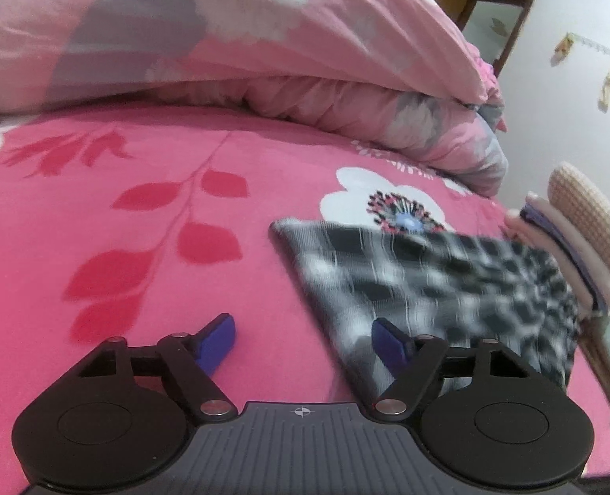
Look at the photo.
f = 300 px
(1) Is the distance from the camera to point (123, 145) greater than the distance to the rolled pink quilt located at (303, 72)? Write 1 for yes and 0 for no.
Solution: 0
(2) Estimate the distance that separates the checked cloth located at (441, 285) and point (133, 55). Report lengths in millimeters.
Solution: 384 mm
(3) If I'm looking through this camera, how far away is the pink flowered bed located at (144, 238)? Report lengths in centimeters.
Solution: 17.4 cm
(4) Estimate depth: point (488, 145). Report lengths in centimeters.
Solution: 62.8 cm
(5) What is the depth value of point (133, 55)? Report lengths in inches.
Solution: 9.0 in
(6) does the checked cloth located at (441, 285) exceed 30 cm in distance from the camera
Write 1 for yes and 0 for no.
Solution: 0
